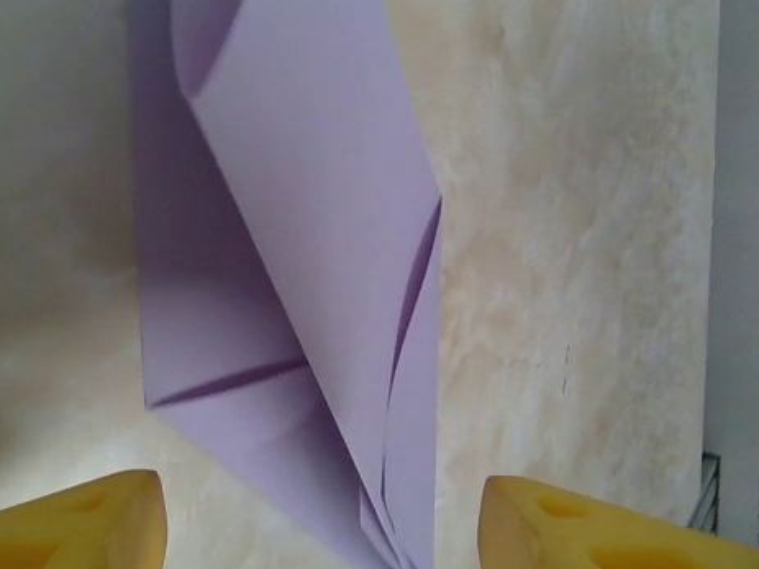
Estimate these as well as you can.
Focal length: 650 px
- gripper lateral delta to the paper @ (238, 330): Left: 18 mm
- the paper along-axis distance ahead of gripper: 47 mm
